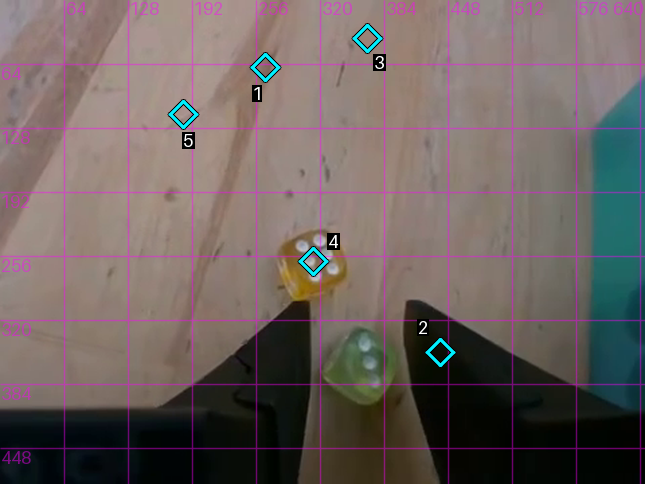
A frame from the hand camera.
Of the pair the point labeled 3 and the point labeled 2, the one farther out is the point labeled 3.
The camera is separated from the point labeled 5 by 11.8 cm.
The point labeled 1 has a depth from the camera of 12.9 cm.
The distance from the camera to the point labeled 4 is 10.4 cm.
